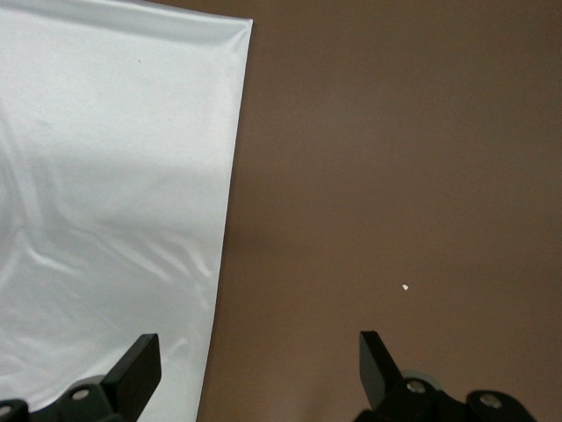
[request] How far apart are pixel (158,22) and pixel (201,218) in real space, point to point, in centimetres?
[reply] Approx. 27.9 centimetres
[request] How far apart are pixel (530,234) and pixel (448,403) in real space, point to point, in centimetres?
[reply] Approx. 56.3 centimetres
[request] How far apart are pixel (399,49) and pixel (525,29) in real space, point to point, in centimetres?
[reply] Approx. 18.5 centimetres
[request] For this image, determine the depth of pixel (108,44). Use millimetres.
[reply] Approx. 464 millimetres
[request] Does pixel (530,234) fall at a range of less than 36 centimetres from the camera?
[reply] No
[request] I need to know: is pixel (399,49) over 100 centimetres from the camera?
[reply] No
